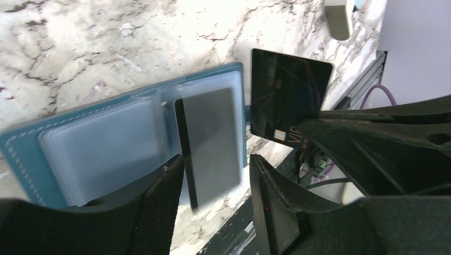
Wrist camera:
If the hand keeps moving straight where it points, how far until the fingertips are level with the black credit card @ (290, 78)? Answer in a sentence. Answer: The black credit card @ (290, 78) lies ahead of the gripper tips, along the gripper axis, by 4.5 cm.
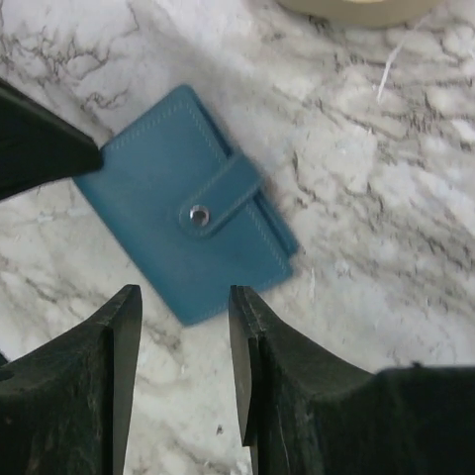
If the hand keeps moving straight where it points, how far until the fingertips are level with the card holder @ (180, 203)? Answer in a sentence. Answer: The card holder lies ahead of the gripper tips, along the gripper axis, by 6.2 cm.
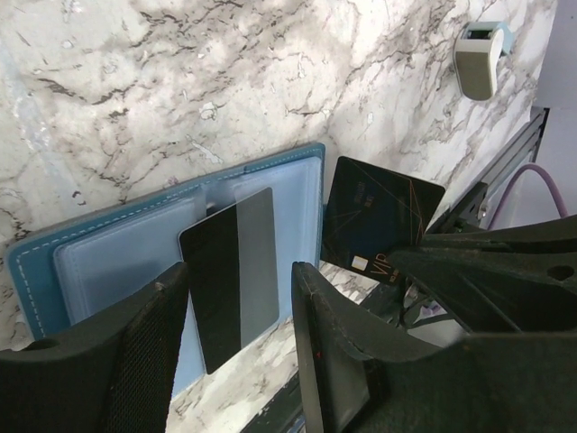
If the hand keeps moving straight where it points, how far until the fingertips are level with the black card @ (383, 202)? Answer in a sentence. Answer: The black card @ (383, 202) lies ahead of the gripper tips, along the gripper axis, by 6.0 cm.
